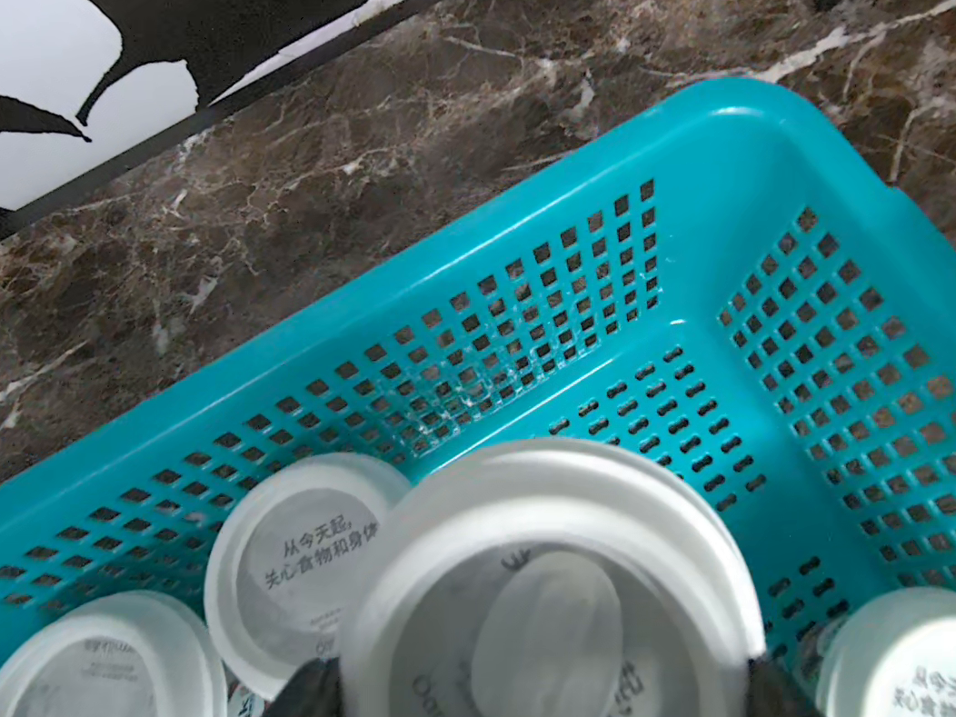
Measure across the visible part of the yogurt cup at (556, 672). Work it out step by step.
Physical span ~ 5.9 cm
Edge pixels: (343, 672), (746, 672)
Span in pixels = 746 - 343 = 403 px
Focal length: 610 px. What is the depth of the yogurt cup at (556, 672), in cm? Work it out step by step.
Distance from the camera = focal length * physical span / span in pixels = 610 * 5.9 / 403 = 8.9 cm
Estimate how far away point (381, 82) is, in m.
0.341
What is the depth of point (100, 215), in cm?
32.7
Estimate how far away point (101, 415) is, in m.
0.294
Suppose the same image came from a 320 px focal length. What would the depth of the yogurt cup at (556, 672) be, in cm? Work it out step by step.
Distance from the camera = focal length * physical span / span in pixels = 320 * 5.9 / 403 = 4.7 cm
